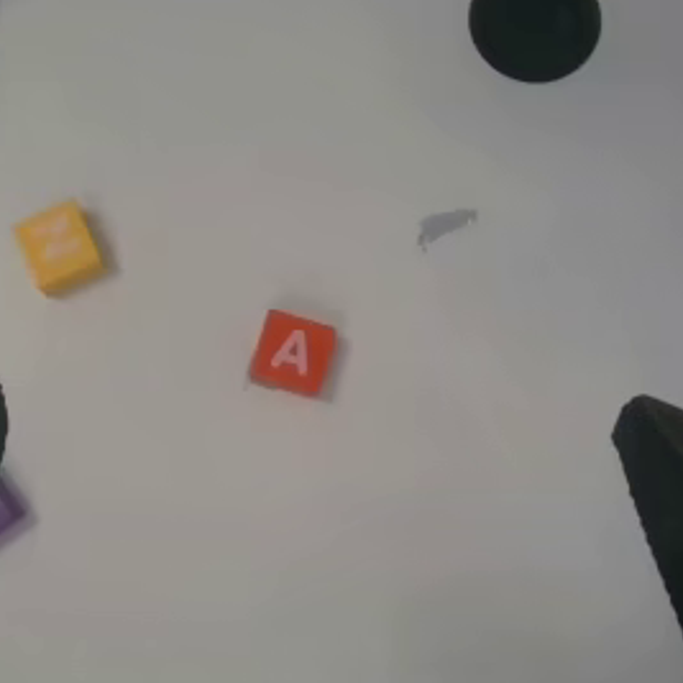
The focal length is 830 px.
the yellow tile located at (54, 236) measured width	2.9 cm.
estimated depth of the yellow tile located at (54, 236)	34.6 cm.
